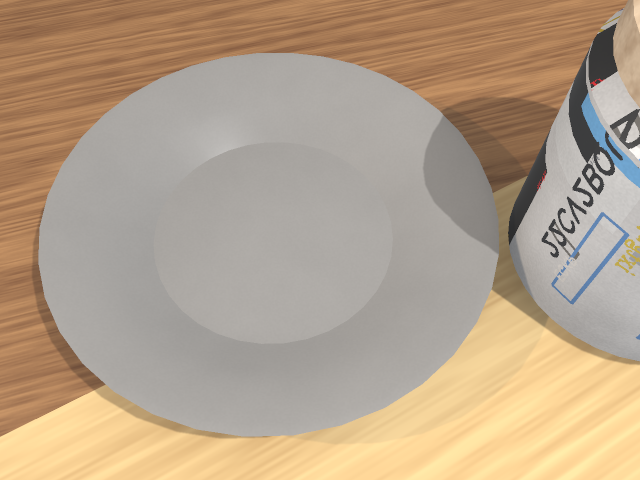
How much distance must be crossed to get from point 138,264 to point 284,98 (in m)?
0.085

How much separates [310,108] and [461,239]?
7.9cm

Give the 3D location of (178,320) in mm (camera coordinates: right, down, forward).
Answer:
(-45, 25, 195)

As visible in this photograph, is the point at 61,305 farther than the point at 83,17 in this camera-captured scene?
No

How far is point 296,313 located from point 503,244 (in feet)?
0.257

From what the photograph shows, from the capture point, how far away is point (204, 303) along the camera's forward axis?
201 mm

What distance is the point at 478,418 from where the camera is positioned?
0.186 m

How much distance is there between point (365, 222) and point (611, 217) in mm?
86

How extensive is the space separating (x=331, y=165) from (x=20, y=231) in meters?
0.114

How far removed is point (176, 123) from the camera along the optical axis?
23.1 cm

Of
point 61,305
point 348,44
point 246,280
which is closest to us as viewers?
point 61,305

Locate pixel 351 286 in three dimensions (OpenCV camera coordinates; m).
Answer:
(0.010, 0.015, 0.205)

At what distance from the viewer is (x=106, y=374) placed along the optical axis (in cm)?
17.2

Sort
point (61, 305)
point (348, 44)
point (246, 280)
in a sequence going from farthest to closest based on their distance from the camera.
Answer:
point (348, 44), point (246, 280), point (61, 305)

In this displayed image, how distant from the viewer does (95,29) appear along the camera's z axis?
27.7 centimetres

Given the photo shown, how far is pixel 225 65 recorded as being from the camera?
0.238 m

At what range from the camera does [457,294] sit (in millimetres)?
190

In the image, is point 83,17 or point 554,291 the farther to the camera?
point 83,17

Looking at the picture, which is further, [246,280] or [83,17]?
[83,17]

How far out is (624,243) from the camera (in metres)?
0.155

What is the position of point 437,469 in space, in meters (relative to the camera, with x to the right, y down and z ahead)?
(0.034, 0.066, 0.178)

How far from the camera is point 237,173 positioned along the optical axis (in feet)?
0.752

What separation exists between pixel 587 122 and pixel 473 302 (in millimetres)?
61
